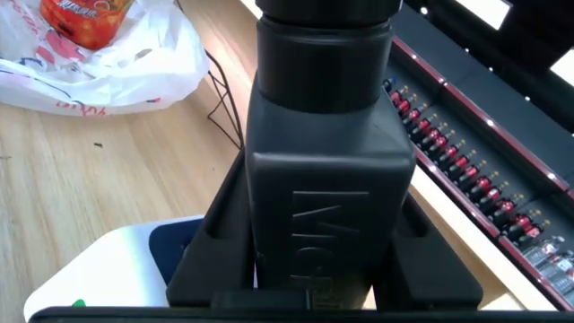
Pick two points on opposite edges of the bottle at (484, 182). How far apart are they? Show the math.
Actual size ≈ 22.3 cm
Endpoints: (469, 198), (496, 171)
Apparent size = √((496 − 469)² + (198 − 171)²) = 38 px
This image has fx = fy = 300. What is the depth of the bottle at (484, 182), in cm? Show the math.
Distance from the camera = focal length × actual size ÷ apparent size = 300 × 22.3 ÷ 38 = 176.1 cm
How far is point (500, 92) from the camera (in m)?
1.792
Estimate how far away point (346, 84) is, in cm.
6.3
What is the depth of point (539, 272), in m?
1.501
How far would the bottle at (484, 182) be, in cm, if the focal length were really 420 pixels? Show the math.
Distance from the camera = focal length × actual size ÷ apparent size = 420 × 22.3 ÷ 38 = 246.5 cm
